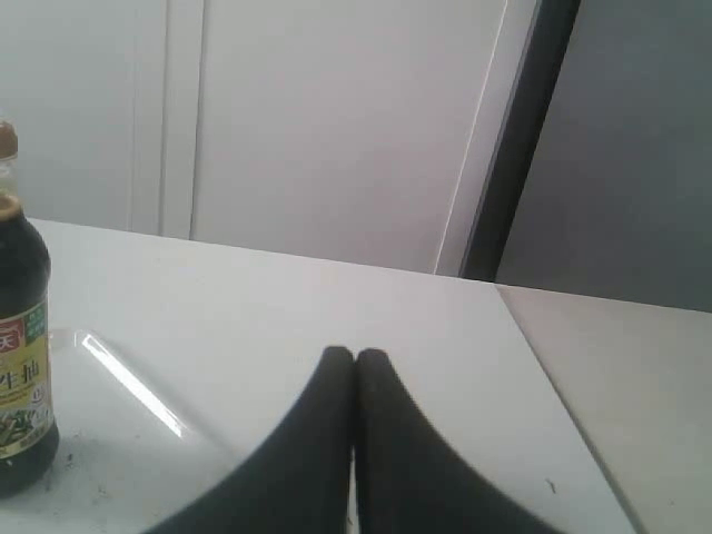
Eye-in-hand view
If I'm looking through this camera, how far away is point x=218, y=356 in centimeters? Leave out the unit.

51.6

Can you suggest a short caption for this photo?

Dark sauce bottle on a white table

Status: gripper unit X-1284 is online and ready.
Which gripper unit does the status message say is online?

X-1284

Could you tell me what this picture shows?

A bottle of dark liquid with a yellow label stands at the left of a white tabletop, with pale panels and a dark post behind it and dark gripper fingers at the bottom.

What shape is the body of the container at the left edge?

Roughly cylindrical

